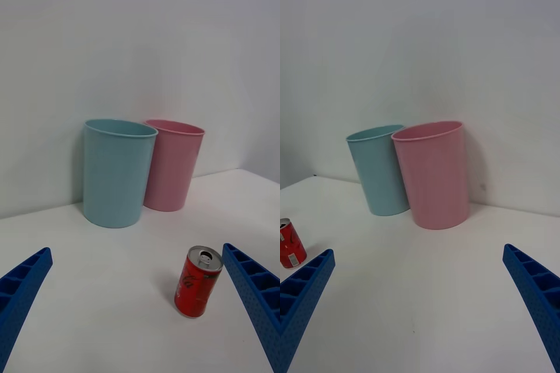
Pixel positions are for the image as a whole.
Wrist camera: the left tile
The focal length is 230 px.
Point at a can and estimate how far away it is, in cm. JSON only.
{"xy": [198, 280], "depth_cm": 32.0}
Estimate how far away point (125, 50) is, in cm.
52.5
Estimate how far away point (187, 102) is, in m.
0.703
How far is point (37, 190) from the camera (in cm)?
53.8
